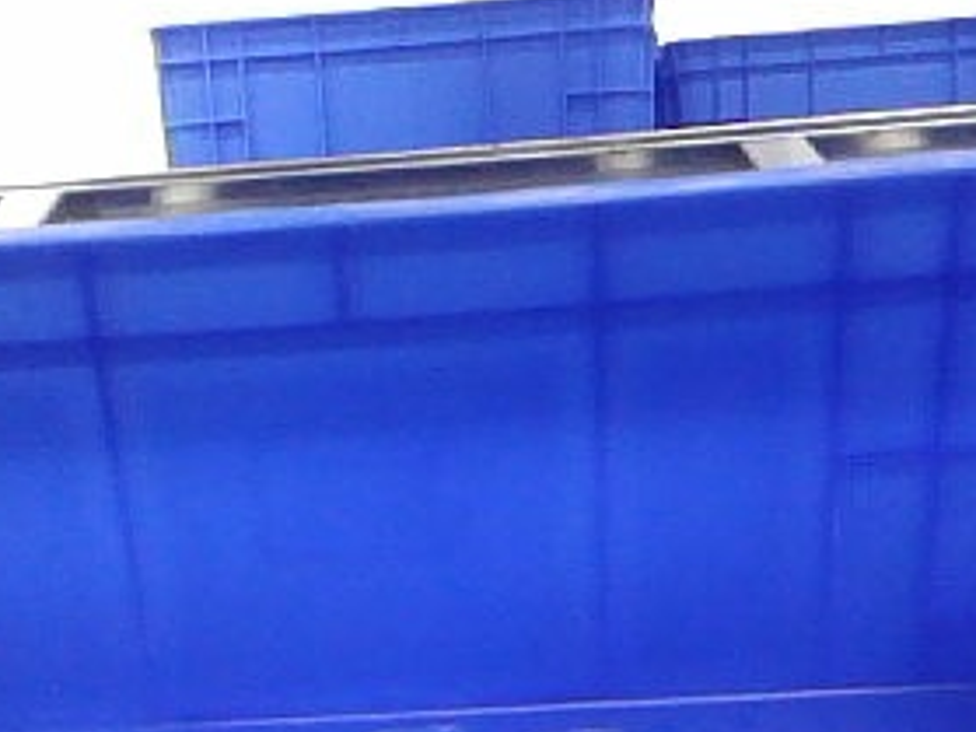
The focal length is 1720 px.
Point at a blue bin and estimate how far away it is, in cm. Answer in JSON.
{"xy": [533, 68], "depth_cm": 150.2}
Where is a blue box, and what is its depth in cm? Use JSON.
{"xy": [939, 61], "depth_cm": 182.5}
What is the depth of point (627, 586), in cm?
51.1
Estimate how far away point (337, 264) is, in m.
0.469
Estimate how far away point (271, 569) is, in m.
0.511
